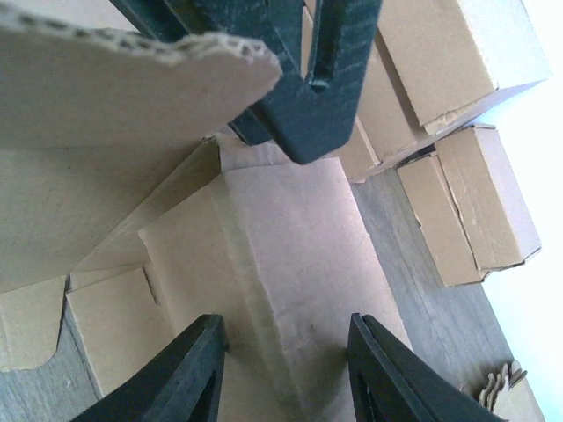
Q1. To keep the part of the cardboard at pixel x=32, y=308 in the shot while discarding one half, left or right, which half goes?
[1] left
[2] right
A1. 2

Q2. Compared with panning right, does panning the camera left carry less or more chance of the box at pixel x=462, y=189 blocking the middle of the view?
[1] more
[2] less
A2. 2

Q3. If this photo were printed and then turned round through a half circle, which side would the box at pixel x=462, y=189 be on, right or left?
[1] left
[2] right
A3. 1

